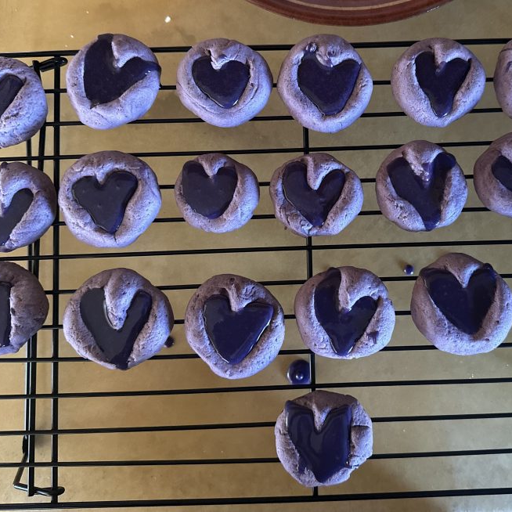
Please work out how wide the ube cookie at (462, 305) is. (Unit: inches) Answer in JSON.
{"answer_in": 2.2}

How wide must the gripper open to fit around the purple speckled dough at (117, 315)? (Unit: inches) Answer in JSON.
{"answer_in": 2.3}

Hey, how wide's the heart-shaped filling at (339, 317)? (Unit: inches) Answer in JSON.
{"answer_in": 1.2}

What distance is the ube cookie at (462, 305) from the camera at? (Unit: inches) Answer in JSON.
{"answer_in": 14.8}

